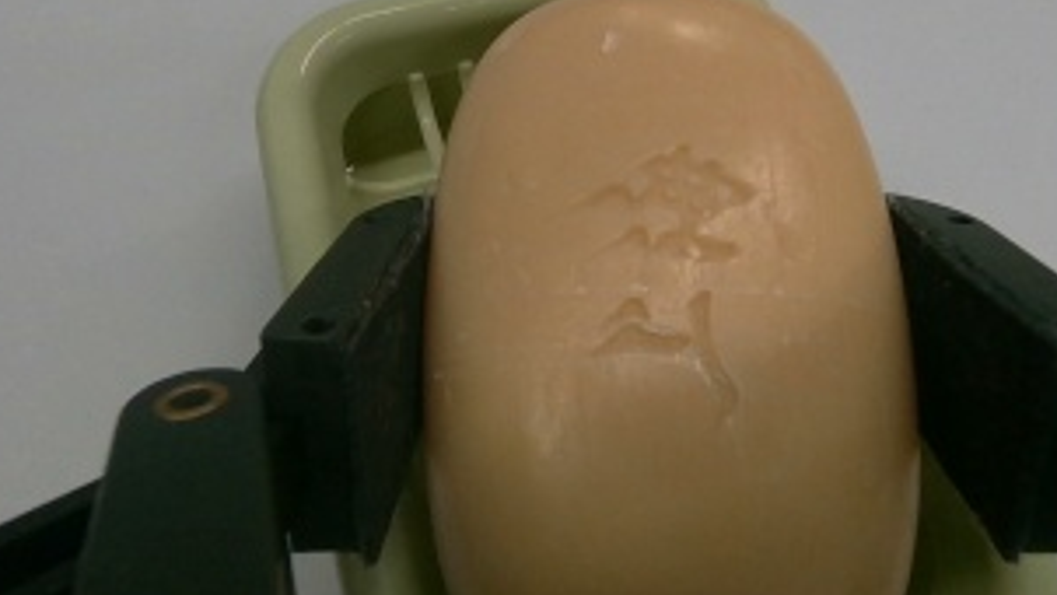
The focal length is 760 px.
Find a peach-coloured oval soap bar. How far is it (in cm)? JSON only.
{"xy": [666, 397], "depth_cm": 7.2}
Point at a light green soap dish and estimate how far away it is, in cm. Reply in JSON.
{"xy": [362, 82], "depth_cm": 12.5}
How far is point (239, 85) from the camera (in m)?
0.151
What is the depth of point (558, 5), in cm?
9.3
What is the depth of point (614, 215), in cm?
7.8
